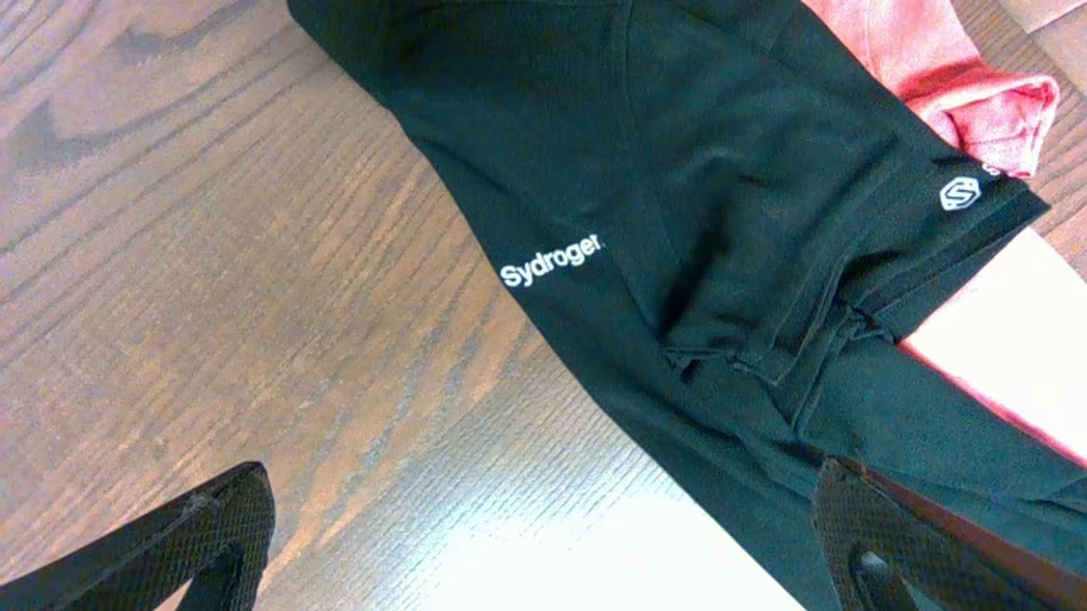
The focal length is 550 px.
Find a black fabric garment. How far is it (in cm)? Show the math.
Position in the image: (731, 219)
Opposite edges: (587, 389), (882, 88)
Apparent size = sqrt((882 - 587)^2 + (389 - 88)^2) = 421 px
True size: about 22.3 cm
Depth = focal length * true size / apparent size = 550 * 22.3 / 421 = 29.1 cm
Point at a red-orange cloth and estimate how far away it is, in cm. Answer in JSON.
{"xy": [987, 107], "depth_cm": 28.8}
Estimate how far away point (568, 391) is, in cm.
31.1
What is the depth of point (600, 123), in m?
0.296
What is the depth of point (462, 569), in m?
0.309
